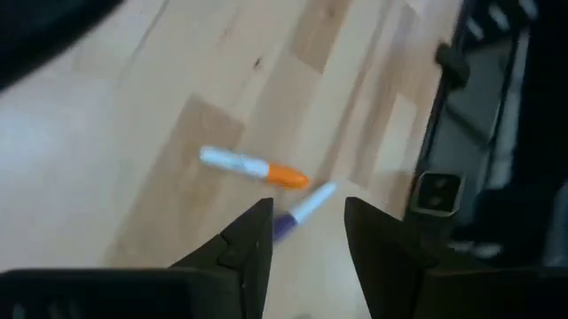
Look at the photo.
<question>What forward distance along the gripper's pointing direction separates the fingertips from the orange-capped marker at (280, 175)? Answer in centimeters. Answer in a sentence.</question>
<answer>The axial distance from the jaws to the orange-capped marker at (280, 175) is 11.1 centimeters.</answer>
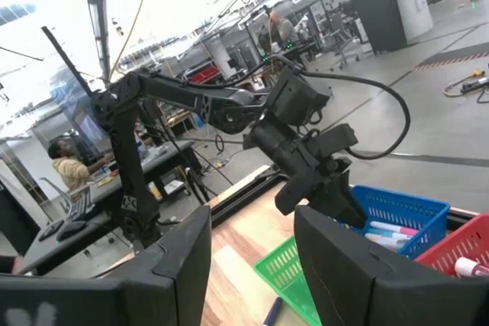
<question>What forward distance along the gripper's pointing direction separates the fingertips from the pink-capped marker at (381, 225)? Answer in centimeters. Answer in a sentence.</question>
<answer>The axial distance from the jaws to the pink-capped marker at (381, 225) is 28.5 centimeters.</answer>
